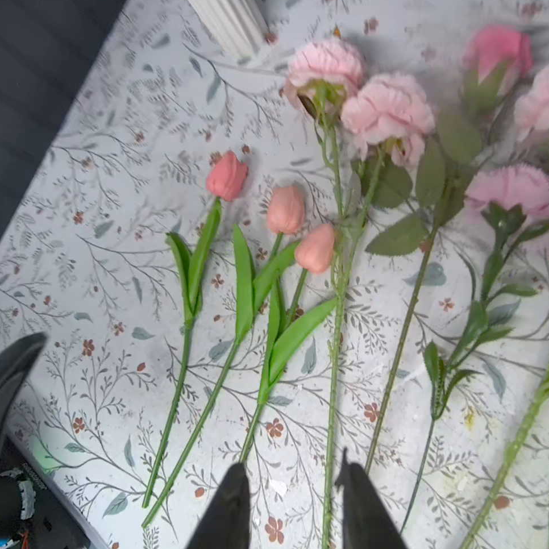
the pink bloom at <390, 111> side relative to gripper (left/right)	right
gripper advance to level with the green stem at <234, 348>	23.2 cm
hand lateral shift for the green stem at <234, 348>	left by 6.5 cm
tool tip to the pink bloom at <390, 111> along axis	27.0 cm
